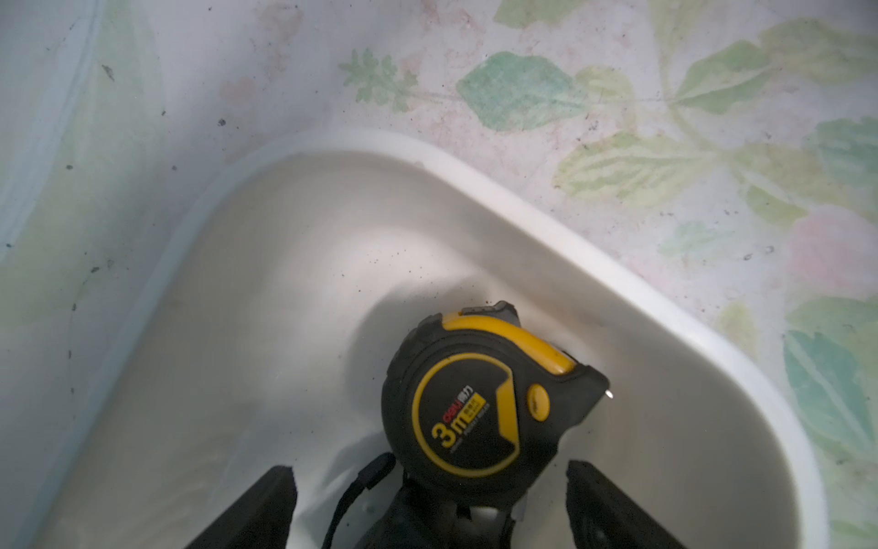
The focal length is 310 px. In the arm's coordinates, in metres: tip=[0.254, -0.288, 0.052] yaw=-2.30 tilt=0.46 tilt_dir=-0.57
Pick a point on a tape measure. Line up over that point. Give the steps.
Tape measure: pixel (486, 395)
Where the gripper would land: (429, 464)
Offset right in the picture ≈ 0.017 m
Offset up in the picture ≈ 0.021 m
Picture right, in the arm's axes = (cos(yaw), sin(yaw)) = (cos(-2.30), sin(-2.30)) = (-0.666, -0.746)
Picture up, in the arm's axes = (-sin(yaw), cos(yaw)) = (0.746, -0.666)
Move = offset right × picture right + offset up × picture up = 0.017 × (-0.666, -0.746) + 0.021 × (0.746, -0.666) = (0.004, -0.027) m
New position = tip + move = (0.254, -0.288) + (0.004, -0.027) = (0.258, -0.315) m
Distance to move = √(0.004² + (-0.027)²) = 0.027 m
Lined up before moving (within 0.02 m)? 0.027 ≥ 0.02, so no
